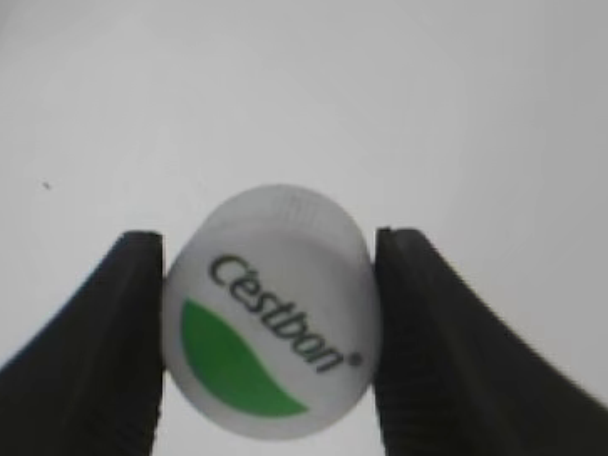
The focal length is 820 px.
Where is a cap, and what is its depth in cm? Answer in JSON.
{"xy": [272, 310], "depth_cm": 10.7}
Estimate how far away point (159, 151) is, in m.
0.293
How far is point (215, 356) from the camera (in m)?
0.108
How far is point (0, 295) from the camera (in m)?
0.308
